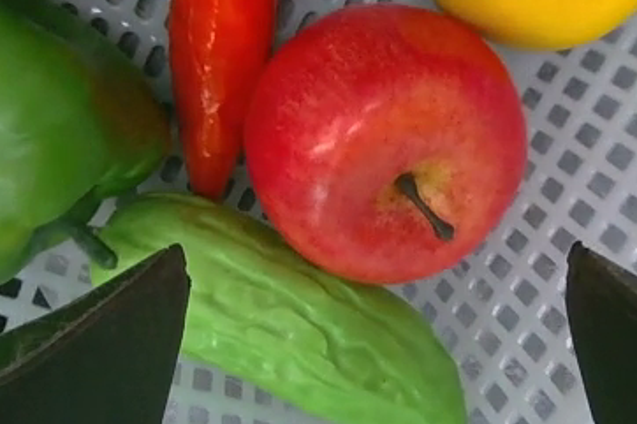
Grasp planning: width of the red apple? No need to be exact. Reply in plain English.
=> Width-wise, the red apple comes in at 7cm.
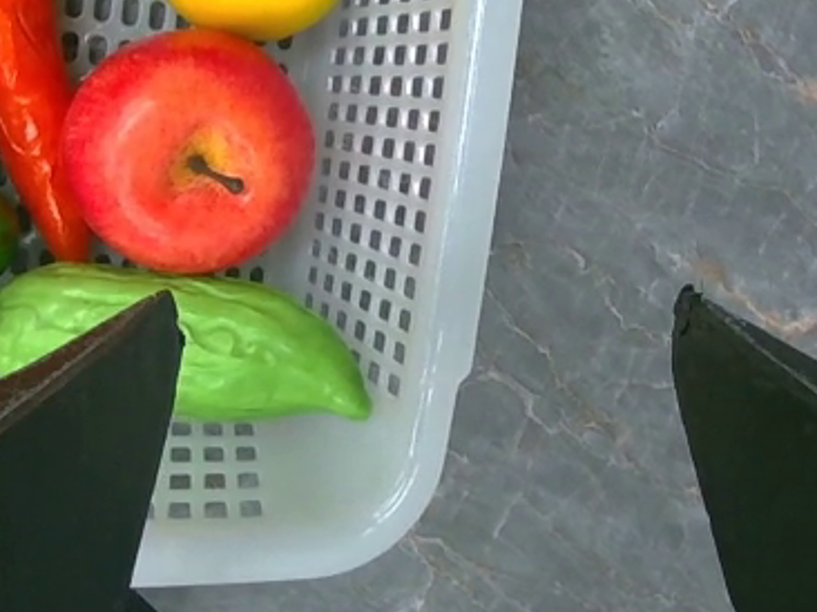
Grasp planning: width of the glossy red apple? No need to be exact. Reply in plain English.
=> Width-wise, the glossy red apple comes in at 7cm.
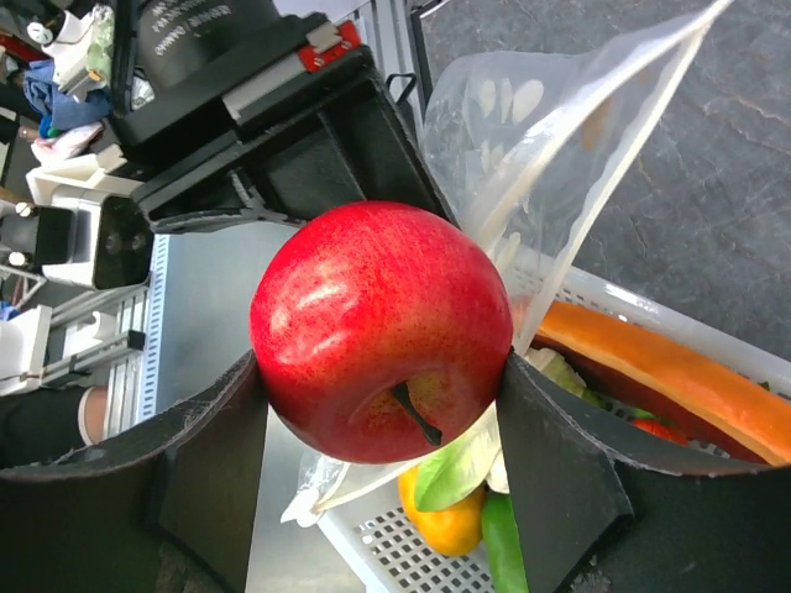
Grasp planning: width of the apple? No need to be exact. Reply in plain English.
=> Width-wise, the apple comes in at 7cm.
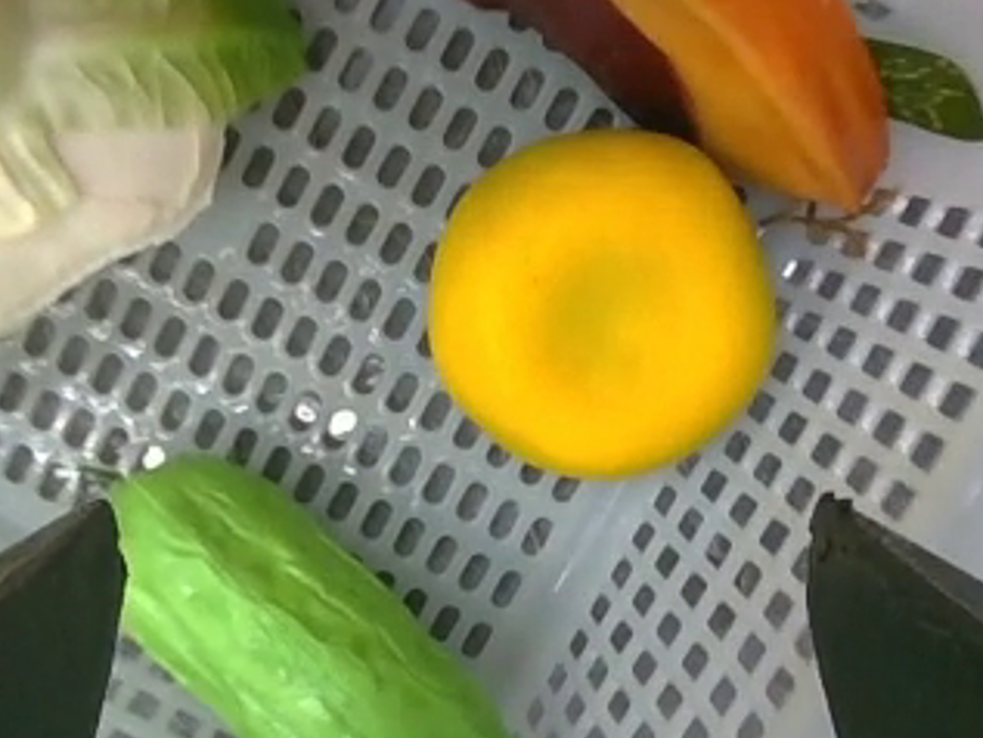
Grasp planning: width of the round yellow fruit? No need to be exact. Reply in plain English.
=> Width-wise, the round yellow fruit comes in at 7cm.
